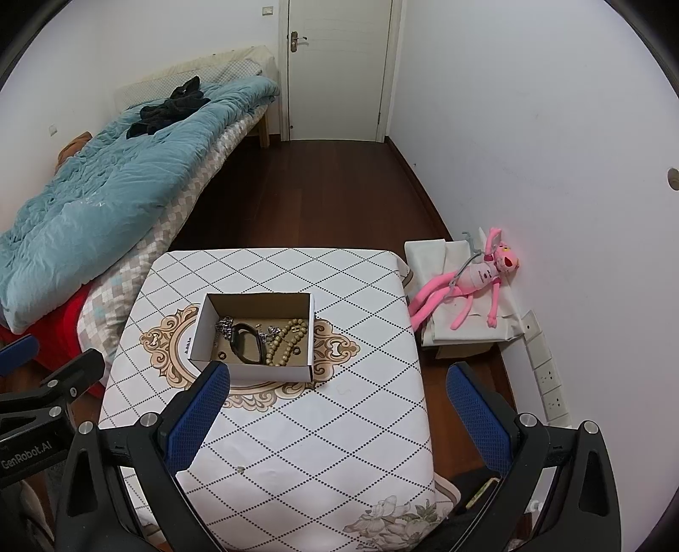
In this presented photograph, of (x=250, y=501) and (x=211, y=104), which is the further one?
(x=211, y=104)

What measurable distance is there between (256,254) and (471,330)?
65.6 cm

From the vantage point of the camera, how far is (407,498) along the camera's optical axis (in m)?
0.27

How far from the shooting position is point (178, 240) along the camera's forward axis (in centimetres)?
120.1

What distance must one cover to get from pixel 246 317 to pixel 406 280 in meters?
0.39

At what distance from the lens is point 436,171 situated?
127.7 centimetres

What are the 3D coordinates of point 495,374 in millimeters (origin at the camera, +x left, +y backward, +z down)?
(-588, -813, 320)

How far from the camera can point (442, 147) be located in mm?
1146

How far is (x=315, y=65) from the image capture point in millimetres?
1515

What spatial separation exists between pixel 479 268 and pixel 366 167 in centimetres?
131.8

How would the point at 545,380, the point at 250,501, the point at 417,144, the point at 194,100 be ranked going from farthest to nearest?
the point at 417,144, the point at 194,100, the point at 545,380, the point at 250,501

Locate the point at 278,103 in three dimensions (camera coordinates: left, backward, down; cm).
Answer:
(49.7, -176.5, -155.5)

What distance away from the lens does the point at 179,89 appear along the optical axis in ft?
3.72

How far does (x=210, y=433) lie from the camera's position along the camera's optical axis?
315 millimetres

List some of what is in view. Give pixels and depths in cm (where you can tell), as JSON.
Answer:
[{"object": "silver chain", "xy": [224, 326]}, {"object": "cardboard box", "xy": [254, 335], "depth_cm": 41.8}, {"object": "pink plush toy", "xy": [467, 280], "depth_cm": 80.2}, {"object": "patterned table", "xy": [297, 424], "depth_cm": 34.0}, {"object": "beaded bracelet", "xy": [288, 342]}]

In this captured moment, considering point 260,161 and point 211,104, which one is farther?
point 260,161

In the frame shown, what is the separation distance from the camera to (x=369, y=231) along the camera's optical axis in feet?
4.29

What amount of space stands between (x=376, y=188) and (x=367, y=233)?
478mm
